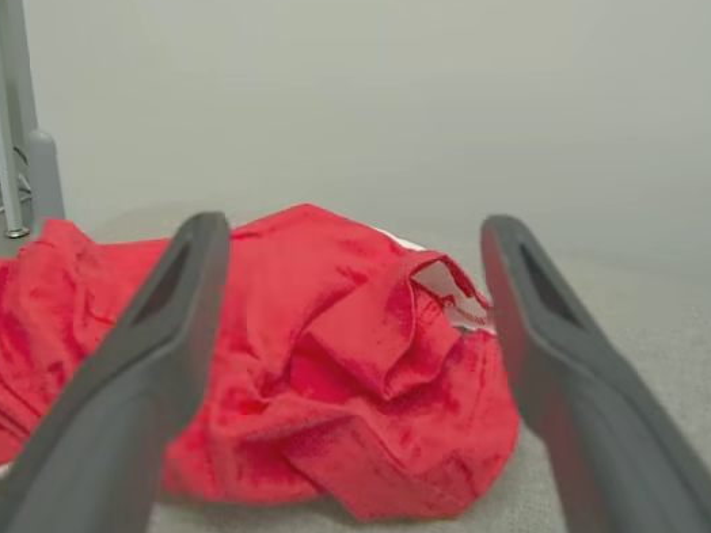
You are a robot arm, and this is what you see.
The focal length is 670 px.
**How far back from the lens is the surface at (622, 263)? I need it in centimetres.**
72.3 centimetres.

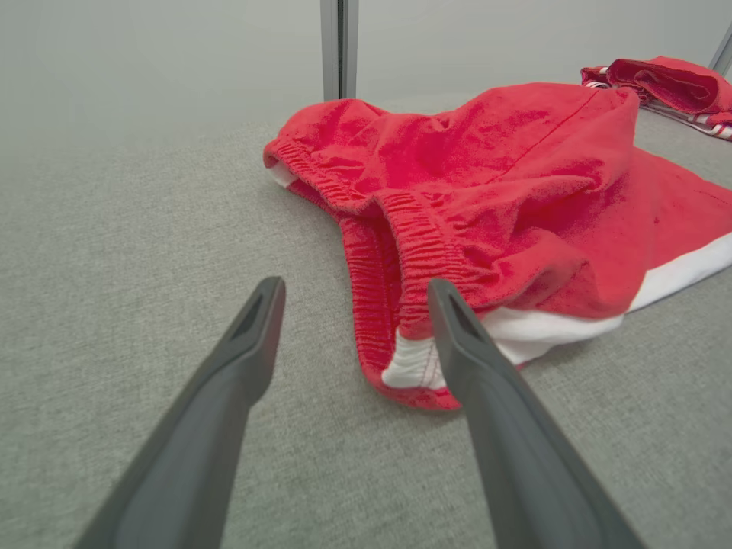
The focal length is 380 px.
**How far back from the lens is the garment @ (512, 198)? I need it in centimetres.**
14.6 centimetres.

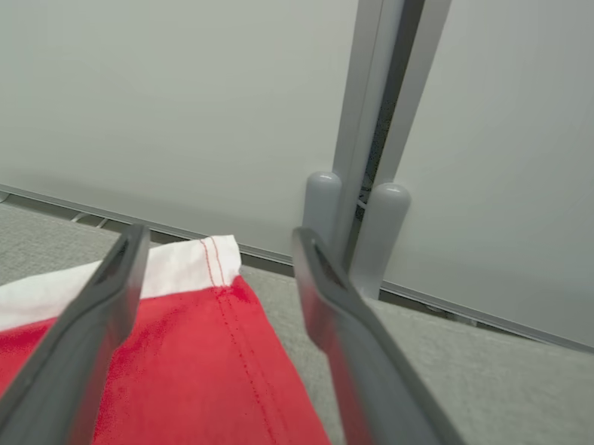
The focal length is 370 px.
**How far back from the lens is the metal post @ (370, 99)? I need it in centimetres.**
34.7 centimetres.

